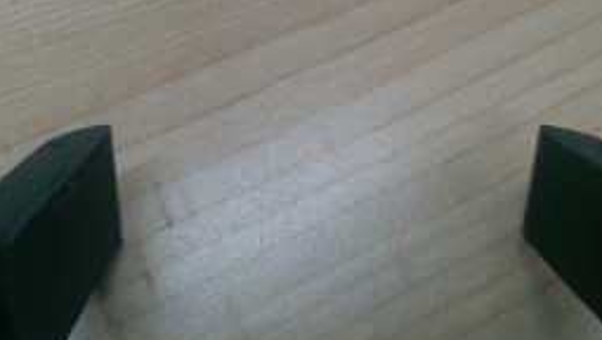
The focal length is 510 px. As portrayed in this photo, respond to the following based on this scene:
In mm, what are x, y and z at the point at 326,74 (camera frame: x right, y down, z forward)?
(6, -24, 127)

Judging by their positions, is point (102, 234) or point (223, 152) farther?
point (223, 152)

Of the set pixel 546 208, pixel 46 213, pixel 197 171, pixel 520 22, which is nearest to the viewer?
pixel 46 213

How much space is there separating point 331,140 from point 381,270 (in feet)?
0.102

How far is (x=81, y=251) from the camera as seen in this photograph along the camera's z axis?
78mm

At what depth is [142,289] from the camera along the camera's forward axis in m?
0.107

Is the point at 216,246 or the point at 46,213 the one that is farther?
the point at 216,246

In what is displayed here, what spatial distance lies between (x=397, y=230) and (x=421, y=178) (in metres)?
0.014

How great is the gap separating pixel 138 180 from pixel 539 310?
9.1 cm

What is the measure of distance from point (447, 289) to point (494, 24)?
0.231 ft

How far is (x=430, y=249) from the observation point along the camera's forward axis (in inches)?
4.56

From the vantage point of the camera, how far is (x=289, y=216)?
11.5 centimetres

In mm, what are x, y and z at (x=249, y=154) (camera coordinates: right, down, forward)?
(-12, -4, 118)

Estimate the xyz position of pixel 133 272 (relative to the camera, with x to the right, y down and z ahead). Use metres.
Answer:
(-0.035, 0.021, 0.108)

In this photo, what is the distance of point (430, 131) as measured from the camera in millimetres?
125

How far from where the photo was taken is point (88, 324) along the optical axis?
0.103 m

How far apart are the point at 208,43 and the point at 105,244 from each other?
0.060m

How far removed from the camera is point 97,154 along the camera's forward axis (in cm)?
8.2

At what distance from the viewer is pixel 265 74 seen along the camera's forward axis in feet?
0.410

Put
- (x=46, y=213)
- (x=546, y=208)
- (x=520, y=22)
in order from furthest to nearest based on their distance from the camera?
1. (x=520, y=22)
2. (x=546, y=208)
3. (x=46, y=213)

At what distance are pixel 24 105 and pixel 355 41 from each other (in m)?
0.082

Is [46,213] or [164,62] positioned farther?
[164,62]

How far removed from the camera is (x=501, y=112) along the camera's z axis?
0.128 metres
